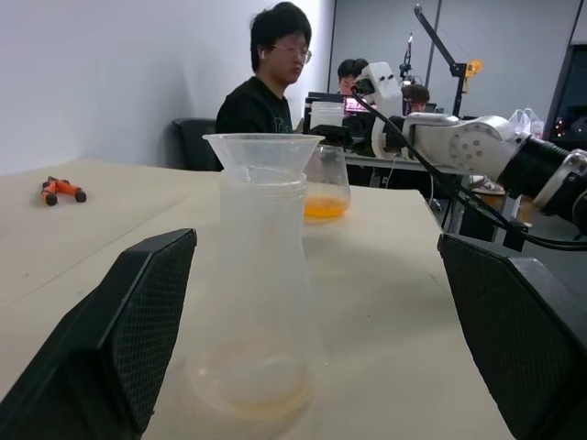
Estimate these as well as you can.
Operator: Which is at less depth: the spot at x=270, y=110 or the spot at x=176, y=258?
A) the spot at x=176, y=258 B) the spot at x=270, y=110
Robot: A)
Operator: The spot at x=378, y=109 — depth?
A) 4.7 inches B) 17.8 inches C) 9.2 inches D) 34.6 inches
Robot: B)
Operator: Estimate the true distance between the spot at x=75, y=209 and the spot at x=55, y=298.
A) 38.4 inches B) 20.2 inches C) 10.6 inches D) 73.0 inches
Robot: C)
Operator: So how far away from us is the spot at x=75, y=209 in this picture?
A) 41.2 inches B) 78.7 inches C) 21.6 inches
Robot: C)
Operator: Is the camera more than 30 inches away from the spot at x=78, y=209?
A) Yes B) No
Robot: B)
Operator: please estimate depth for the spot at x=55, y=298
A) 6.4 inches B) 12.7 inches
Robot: B)
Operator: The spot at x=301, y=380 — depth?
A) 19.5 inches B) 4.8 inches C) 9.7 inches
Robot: C)
